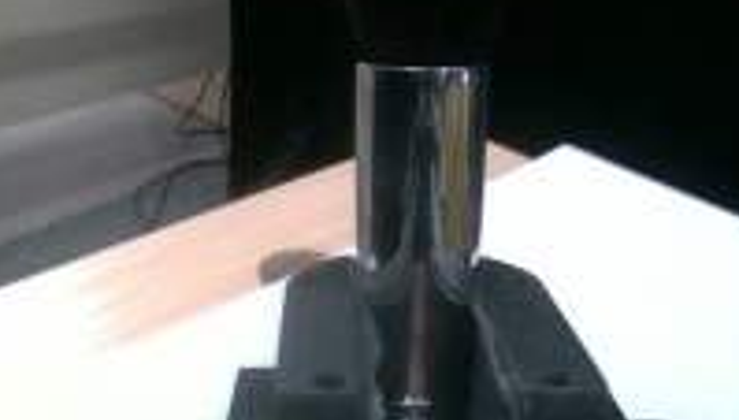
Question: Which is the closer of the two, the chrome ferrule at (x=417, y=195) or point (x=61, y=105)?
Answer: The chrome ferrule at (x=417, y=195), it seems.

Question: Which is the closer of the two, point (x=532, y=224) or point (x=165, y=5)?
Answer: Point (x=532, y=224), it seems.

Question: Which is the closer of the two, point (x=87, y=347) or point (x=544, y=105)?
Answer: Point (x=87, y=347), it seems.

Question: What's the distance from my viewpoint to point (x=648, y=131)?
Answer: Approximately 1129 mm.

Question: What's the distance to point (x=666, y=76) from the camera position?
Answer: Estimated at 1085 mm.

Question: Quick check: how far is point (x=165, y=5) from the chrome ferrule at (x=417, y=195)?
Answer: Looks like 1654 mm.

